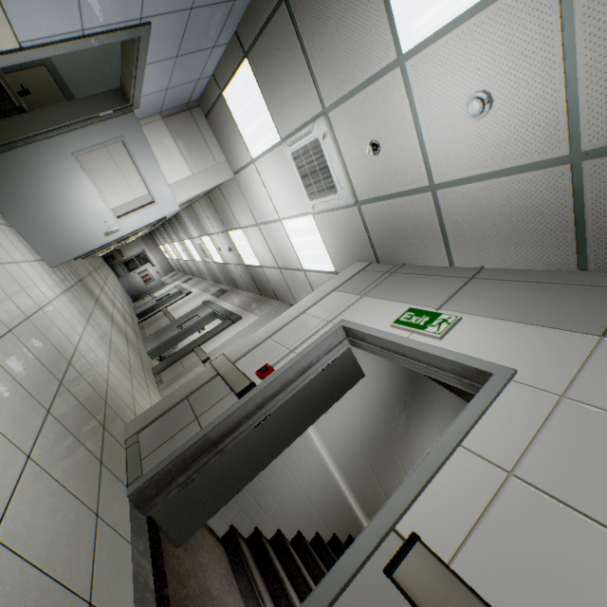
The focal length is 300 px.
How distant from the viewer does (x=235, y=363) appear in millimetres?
3158

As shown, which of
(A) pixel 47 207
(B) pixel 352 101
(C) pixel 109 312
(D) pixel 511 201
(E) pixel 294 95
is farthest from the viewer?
(C) pixel 109 312

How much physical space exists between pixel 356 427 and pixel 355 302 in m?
2.13

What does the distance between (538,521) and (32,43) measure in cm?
425

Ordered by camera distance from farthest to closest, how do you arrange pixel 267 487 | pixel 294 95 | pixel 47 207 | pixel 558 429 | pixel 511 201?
pixel 47 207 > pixel 267 487 > pixel 294 95 > pixel 511 201 > pixel 558 429

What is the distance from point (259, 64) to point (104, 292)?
748 cm

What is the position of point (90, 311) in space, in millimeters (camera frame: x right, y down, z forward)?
(-3532, 134, 5035)

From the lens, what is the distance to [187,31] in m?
3.12

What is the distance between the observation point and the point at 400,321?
2.52 metres

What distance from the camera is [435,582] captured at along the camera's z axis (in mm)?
1053

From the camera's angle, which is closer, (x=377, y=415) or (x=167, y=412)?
(x=167, y=412)

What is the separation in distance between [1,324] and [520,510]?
309 centimetres

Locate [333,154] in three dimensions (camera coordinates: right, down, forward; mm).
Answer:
(330, -1650, 3352)

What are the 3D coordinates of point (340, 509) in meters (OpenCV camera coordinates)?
(0.54, 3.00, 4.41)

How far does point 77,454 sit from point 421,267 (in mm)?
3283

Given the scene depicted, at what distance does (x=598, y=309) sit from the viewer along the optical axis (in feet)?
5.98

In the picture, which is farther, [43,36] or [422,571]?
[43,36]

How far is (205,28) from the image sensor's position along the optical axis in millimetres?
3225

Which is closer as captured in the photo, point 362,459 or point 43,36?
point 43,36

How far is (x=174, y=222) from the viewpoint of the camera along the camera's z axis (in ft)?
40.3

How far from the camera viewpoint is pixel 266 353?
3070mm

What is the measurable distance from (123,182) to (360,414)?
5.12 metres

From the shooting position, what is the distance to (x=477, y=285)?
2551 millimetres
